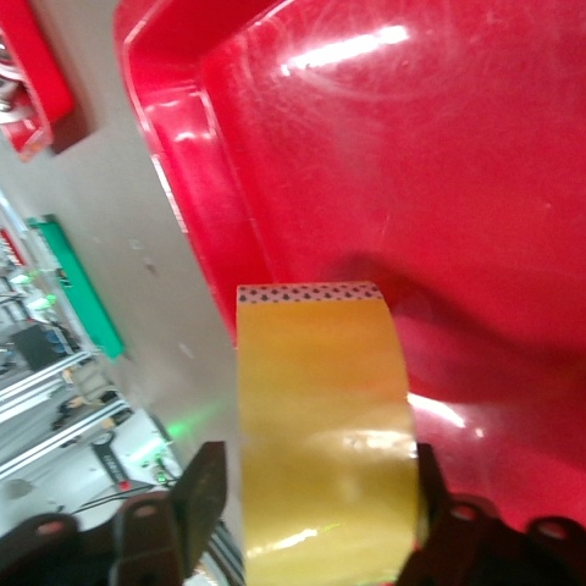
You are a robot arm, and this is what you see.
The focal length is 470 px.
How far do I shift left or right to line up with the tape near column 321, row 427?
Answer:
0.002 m right
